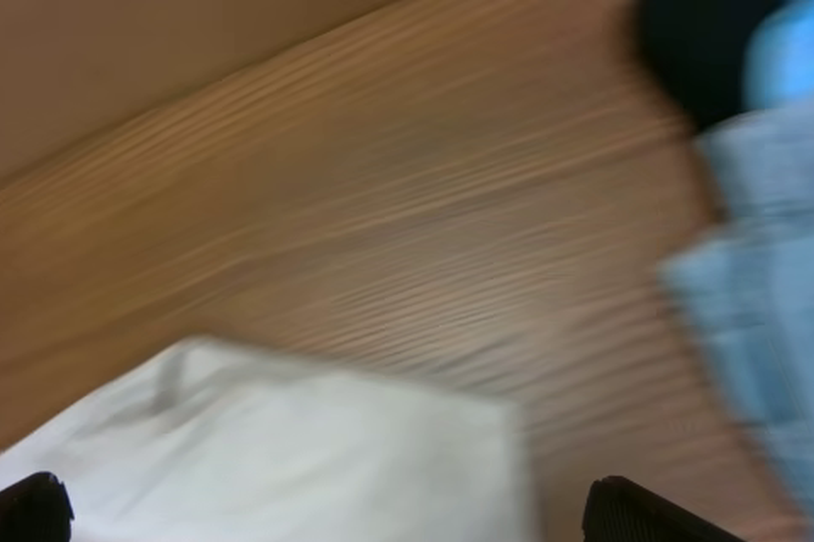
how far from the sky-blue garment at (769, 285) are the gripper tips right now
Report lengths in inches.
My estimate: 10.3 inches.

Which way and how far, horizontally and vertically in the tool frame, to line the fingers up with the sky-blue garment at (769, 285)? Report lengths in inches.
You'd move 8.0 inches right and 1.0 inches down.

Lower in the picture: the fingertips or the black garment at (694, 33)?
The fingertips are lower in the picture.

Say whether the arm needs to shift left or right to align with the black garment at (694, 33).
Right, no doubt.

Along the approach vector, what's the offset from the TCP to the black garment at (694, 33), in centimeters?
26.0 centimeters more.

